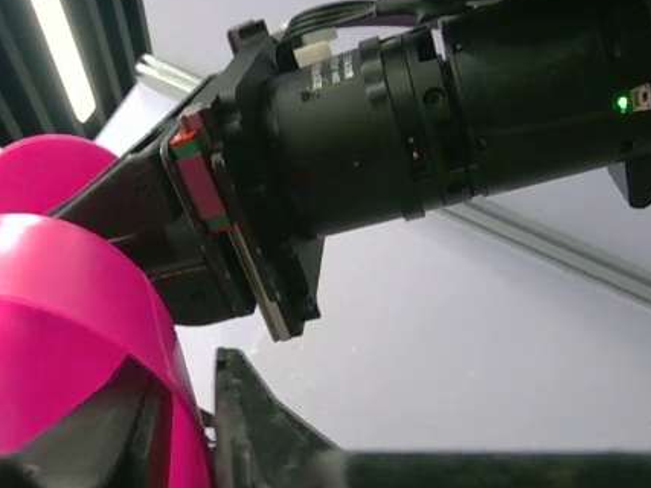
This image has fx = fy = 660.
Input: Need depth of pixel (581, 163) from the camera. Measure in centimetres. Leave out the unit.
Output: 20.1
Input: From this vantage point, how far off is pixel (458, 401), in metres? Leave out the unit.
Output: 0.823
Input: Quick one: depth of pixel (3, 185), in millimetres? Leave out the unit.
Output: 232
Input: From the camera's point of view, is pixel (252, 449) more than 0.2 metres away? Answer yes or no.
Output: No
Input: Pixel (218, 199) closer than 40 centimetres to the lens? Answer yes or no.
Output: Yes
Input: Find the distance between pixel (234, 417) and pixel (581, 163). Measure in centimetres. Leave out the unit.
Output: 14.4
